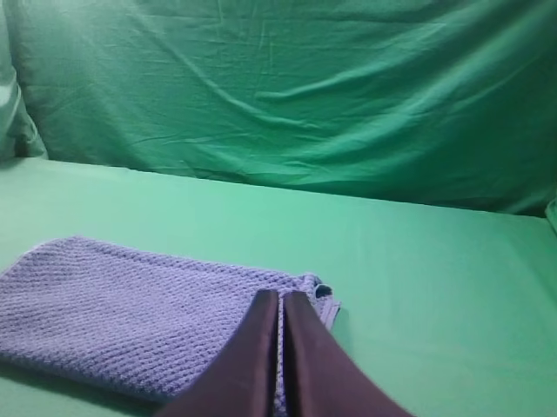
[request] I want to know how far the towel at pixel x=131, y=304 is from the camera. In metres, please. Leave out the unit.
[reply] 0.500
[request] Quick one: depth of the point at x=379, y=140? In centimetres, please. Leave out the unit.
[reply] 76.7
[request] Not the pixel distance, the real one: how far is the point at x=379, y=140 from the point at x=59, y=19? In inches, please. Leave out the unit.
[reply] 27.3
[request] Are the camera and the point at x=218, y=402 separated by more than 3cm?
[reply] Yep.
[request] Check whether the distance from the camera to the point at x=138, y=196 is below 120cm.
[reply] Yep.
